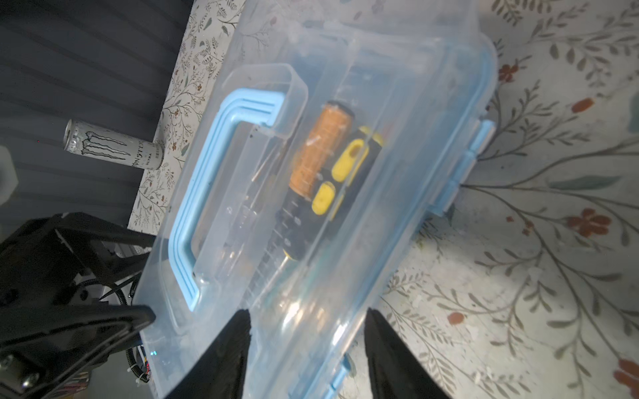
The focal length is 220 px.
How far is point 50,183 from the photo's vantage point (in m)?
0.474

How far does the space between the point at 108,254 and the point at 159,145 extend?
0.380 m

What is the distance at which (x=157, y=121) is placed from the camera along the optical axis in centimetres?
58.2

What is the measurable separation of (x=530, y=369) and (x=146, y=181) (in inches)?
26.18

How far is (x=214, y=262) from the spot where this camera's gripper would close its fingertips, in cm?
6.8

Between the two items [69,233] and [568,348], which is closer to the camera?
[568,348]

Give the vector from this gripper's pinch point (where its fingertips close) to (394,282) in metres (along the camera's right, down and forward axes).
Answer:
(0.072, 0.017, 0.090)

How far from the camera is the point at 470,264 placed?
15.9cm

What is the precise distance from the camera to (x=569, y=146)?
0.456 feet

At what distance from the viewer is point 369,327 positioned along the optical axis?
0.288 ft

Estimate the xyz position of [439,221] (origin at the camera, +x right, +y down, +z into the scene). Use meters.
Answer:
(0.102, 0.019, 0.173)

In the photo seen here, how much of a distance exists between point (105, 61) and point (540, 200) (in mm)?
728

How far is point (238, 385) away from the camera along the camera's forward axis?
8.0cm

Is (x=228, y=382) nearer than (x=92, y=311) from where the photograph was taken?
Yes

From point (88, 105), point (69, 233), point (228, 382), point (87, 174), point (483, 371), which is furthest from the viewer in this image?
point (87, 174)

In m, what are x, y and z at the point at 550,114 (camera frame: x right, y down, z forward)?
(0.159, -0.049, 0.146)

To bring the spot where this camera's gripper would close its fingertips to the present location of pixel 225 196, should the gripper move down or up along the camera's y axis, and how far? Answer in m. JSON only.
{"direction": "up", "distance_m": 0.049}

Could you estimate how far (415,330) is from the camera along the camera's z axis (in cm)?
17.1

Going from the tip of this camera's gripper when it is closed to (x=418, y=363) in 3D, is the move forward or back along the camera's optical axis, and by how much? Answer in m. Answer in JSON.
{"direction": "back", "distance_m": 0.030}

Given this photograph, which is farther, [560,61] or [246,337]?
[560,61]

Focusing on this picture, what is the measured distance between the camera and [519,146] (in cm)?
15.3

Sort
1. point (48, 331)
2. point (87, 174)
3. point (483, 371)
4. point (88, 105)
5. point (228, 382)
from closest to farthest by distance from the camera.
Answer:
point (228, 382) < point (48, 331) < point (483, 371) < point (88, 105) < point (87, 174)

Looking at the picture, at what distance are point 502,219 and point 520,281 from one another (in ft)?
0.123

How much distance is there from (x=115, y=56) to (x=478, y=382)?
2.460 ft

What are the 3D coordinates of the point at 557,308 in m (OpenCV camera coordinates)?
(0.148, 0.063, 0.132)

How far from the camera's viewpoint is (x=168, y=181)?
0.464 meters

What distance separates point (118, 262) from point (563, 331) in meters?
0.324
